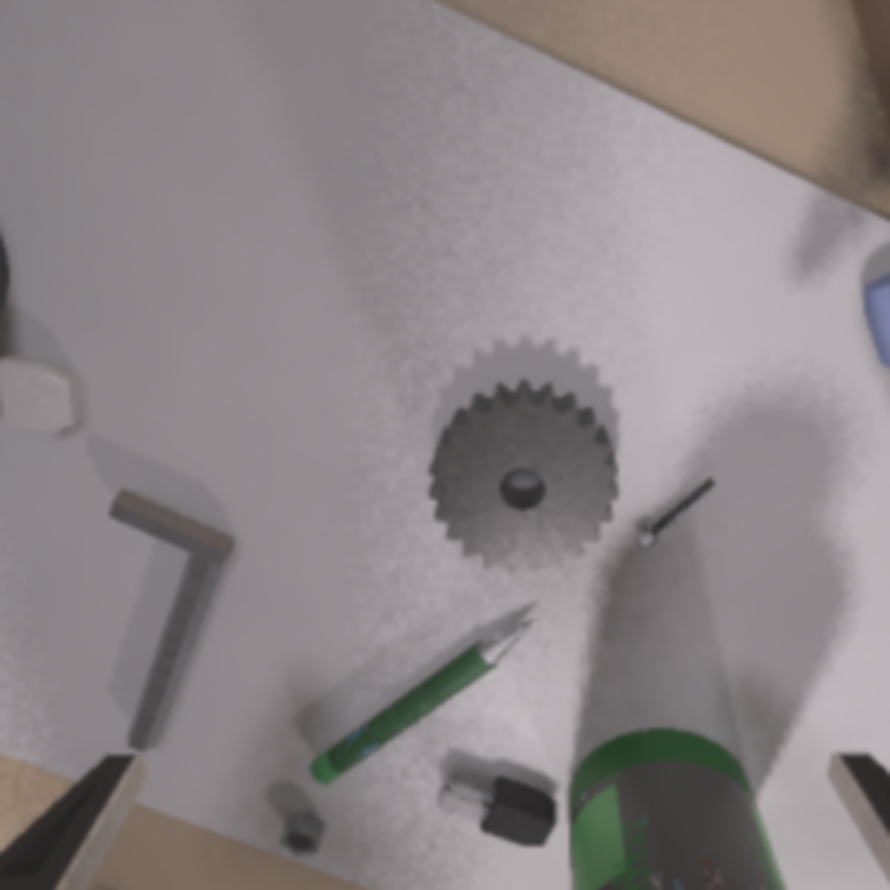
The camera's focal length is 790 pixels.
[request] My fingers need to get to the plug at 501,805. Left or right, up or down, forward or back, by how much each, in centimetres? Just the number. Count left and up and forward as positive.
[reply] -0.6, -8.5, 8.3
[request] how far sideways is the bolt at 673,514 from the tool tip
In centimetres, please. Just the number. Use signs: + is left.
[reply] -4.9
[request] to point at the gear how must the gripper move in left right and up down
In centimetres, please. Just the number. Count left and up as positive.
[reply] -0.9, 1.2
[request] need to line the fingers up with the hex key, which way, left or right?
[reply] left
